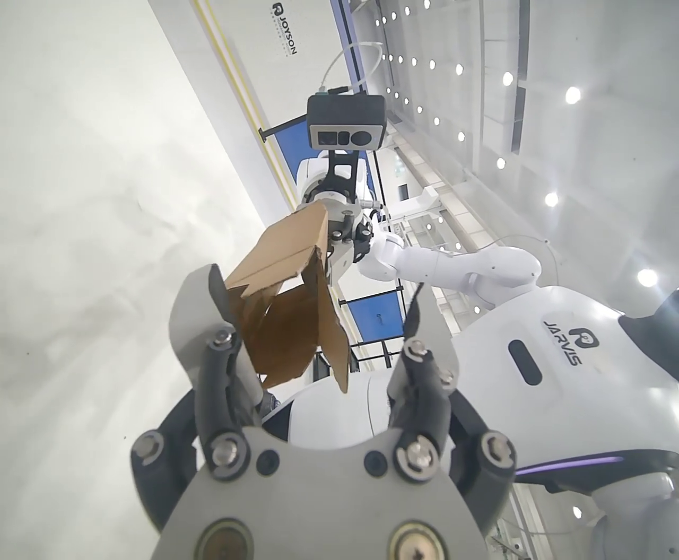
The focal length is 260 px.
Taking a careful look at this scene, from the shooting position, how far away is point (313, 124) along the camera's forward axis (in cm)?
20.6

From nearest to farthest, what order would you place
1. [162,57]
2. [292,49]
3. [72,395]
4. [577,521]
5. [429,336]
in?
[429,336]
[72,395]
[162,57]
[292,49]
[577,521]

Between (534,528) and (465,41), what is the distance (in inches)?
324.42

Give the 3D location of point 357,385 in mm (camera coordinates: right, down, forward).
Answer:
(68, 208, 519)

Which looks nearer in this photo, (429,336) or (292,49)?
(429,336)

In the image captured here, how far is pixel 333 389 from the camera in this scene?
54.2cm

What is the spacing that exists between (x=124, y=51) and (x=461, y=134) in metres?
6.255

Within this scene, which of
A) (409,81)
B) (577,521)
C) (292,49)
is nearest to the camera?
(292,49)

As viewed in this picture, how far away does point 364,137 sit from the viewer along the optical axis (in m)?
0.216

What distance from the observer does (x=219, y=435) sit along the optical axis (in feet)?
0.203

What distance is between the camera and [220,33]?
7.065 feet

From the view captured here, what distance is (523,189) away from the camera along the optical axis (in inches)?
163.09

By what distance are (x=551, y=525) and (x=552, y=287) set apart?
5919 millimetres

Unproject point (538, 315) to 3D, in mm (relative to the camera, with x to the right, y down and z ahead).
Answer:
(320, 46, 365)

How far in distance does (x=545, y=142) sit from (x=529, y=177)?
1.903 ft

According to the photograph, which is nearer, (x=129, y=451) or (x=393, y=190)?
(x=129, y=451)

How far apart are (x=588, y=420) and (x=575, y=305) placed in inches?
6.61

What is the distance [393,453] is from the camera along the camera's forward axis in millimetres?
57

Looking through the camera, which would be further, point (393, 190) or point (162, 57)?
point (393, 190)

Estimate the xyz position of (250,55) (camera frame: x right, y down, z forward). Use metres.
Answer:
(-0.701, -2.163, 2.277)

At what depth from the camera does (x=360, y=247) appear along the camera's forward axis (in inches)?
9.66

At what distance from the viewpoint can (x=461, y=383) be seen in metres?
0.400

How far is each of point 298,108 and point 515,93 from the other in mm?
3600
